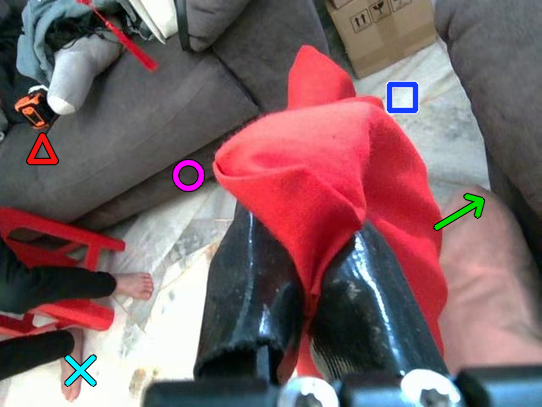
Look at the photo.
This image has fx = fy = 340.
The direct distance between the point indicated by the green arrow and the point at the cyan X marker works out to 1.213 meters.
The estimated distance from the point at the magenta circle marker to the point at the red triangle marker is 0.438 meters.
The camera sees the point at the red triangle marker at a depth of 1.018 meters.
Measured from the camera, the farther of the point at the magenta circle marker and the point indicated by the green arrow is the point at the magenta circle marker.
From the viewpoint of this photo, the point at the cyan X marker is 1.081 meters away.
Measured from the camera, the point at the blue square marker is 0.926 meters away.
